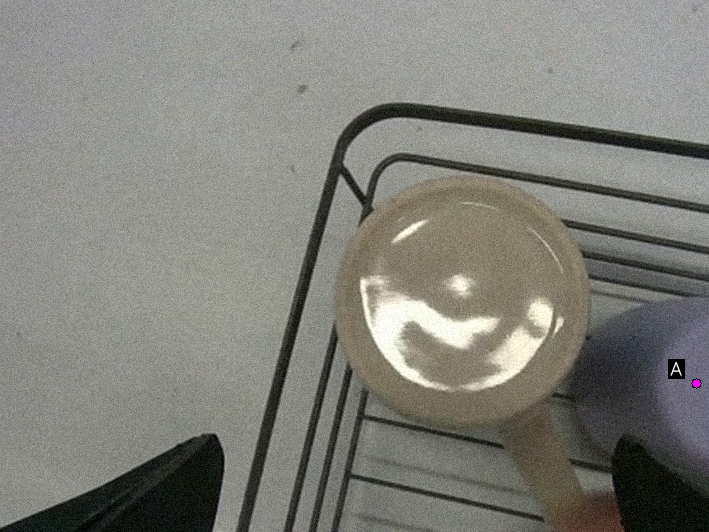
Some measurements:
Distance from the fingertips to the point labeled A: 111 millimeters.
